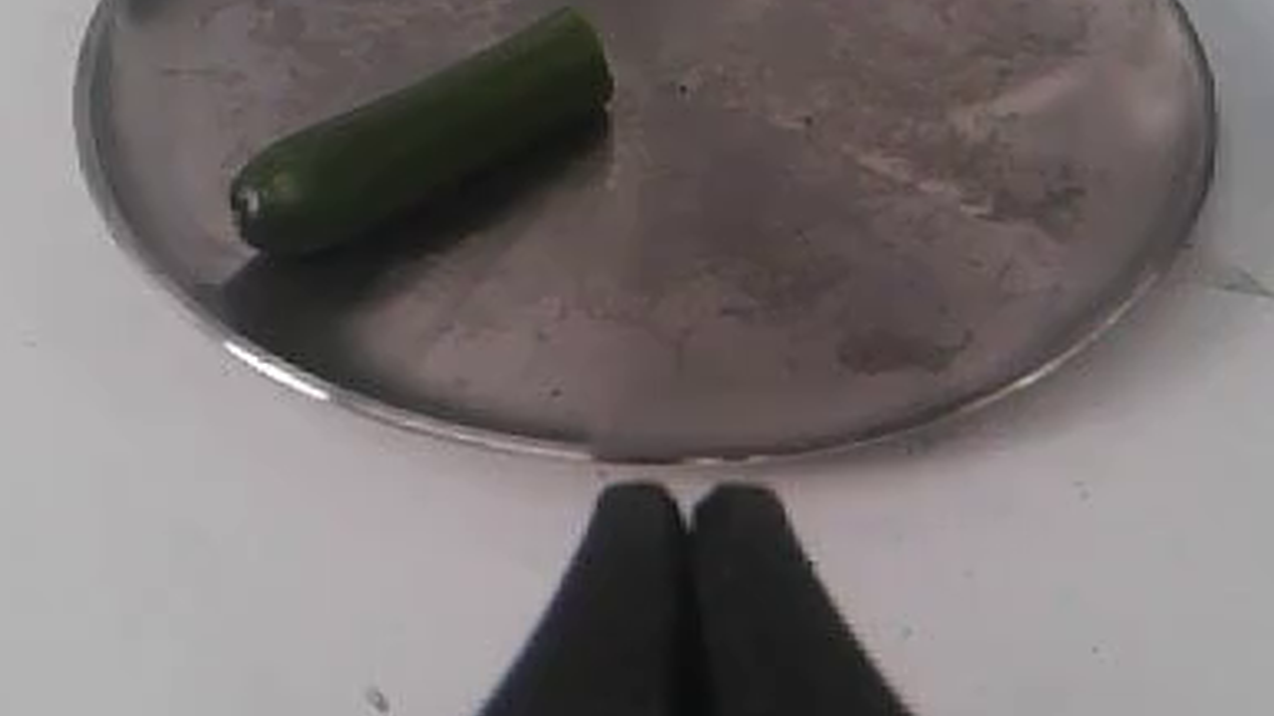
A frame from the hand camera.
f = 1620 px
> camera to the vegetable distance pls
344 mm.
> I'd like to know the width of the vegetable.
25 mm.
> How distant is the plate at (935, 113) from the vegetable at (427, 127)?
121 mm.
